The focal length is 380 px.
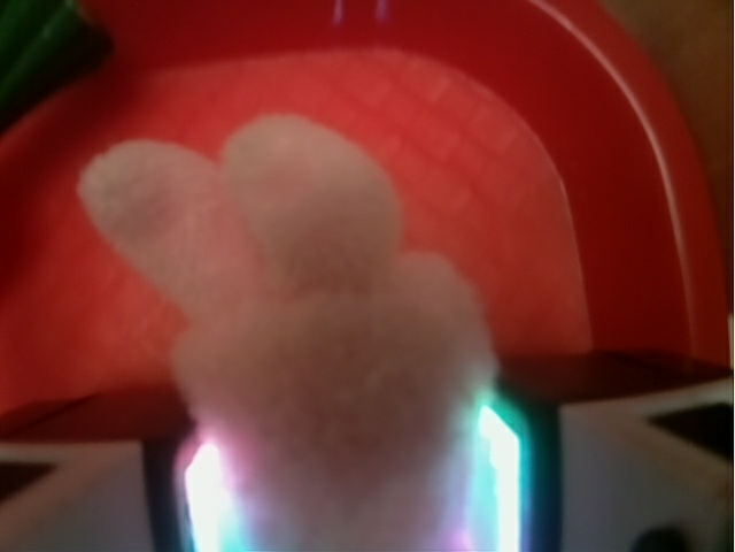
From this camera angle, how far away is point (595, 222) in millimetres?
67

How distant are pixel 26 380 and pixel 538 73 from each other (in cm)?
11.6

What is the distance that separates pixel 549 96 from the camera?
67 millimetres

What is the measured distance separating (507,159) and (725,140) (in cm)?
3.6

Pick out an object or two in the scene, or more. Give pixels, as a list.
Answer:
- bunny [334,334]

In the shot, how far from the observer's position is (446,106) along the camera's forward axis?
0.225 feet

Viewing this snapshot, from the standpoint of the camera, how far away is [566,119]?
0.067 meters

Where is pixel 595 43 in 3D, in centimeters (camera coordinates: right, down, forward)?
(4.1, -3.9, 5.8)

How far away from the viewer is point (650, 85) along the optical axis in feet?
0.184

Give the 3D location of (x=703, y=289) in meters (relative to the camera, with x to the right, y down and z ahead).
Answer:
(0.056, 0.001, 0.054)

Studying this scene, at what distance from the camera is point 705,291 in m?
0.054

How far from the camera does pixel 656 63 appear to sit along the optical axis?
57mm

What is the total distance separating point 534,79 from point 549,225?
0.089 feet

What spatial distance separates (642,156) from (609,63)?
0.64 inches

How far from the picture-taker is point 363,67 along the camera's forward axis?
65 mm
